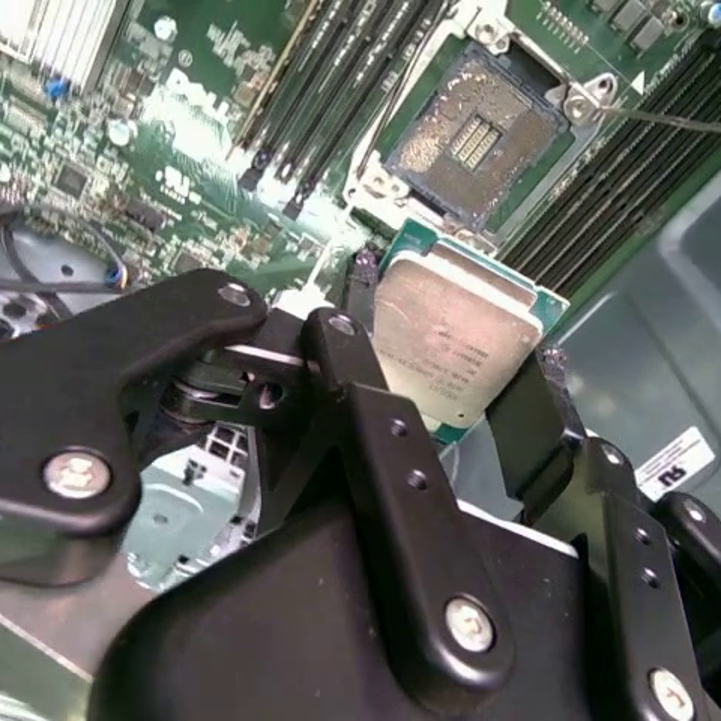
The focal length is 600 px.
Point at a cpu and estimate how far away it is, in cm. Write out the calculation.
Location: (449, 343)
Edges: (374, 293), (513, 376)
Size in the image = sqrt((513 - 374)**2 + (376 - 293)**2) = 162 px
Actual size ~ 4.2 cm
Depth = focal length * actual size / size in the image = 600 * 4.2 / 162 = 15.6 cm
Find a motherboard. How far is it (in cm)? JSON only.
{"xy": [196, 90], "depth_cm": 23.4}
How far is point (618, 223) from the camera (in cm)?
26.2
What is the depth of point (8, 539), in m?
0.056
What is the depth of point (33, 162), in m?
0.250
